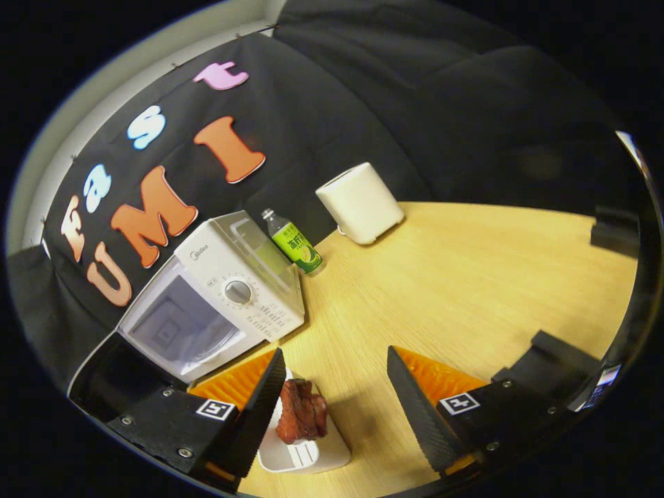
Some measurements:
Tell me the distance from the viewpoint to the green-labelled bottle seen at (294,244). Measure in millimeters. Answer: 499 mm.
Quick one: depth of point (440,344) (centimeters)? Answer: 16.7 cm.
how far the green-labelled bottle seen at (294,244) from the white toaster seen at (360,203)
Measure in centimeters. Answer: 18.6 cm.
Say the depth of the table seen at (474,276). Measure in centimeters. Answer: 20.8 cm.
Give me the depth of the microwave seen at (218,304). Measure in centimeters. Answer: 32.3 cm.
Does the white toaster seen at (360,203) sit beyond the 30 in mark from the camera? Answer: No.
